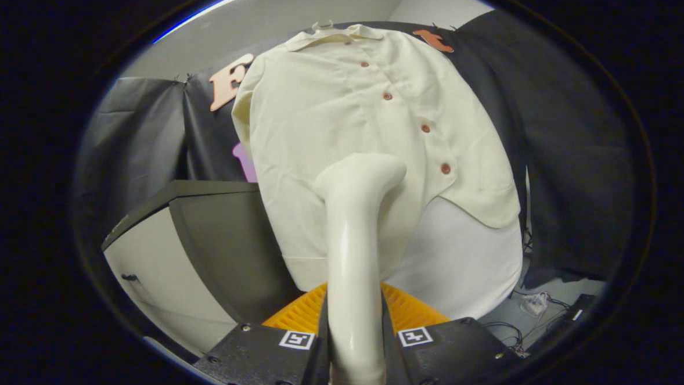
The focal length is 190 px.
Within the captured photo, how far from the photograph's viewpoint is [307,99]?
268 millimetres

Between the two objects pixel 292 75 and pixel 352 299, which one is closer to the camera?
pixel 352 299

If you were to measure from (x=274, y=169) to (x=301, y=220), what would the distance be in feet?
0.294

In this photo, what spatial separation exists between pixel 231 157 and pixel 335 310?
759 millimetres

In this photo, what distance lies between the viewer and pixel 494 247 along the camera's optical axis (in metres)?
0.216

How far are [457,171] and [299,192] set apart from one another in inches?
9.07

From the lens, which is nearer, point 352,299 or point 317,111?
point 352,299

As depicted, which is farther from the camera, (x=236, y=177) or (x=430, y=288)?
(x=236, y=177)

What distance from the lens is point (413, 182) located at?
24.7 centimetres

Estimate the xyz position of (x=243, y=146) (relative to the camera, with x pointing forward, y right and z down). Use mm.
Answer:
(286, -169, -92)

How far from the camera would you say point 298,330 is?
0.236 ft

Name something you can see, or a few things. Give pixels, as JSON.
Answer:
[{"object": "dark-topped cabinet", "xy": [213, 237]}, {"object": "small white adapter", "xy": [534, 304]}]

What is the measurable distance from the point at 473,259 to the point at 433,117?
26.4 centimetres

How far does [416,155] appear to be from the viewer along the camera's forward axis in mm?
251

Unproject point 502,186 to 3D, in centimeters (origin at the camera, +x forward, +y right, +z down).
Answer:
(22.1, 25.1, -1.6)

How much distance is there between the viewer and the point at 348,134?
26.1cm

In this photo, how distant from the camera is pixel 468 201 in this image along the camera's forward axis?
0.233m

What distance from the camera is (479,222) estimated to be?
0.227 metres
